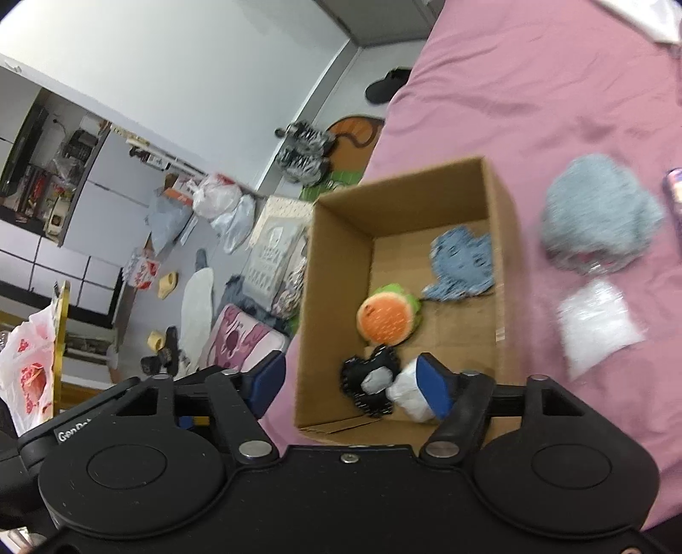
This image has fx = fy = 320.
Going straight to the fluffy grey-blue plush at pixel [601, 217] from the black plush at pixel [369, 386], does the wrist move toward the image's left or right side?
A. right B. left
=> A
Moving at the same steady speed straight from the camera, which could the gripper reach first, the black plush at pixel [369, 386] or the fluffy grey-blue plush at pixel [601, 217]?
A. the fluffy grey-blue plush B. the black plush
=> A
Starting from the centre of the picture, which direction leads toward the blue denim plush at pixel [463, 264], left or right?
A. left B. right
=> B
Cutting a strip off one side of this photo to lose the black plush at pixel [369, 386] but keep the fluffy grey-blue plush at pixel [601, 217], which side should I cut, right or left?
A. right B. left
=> B
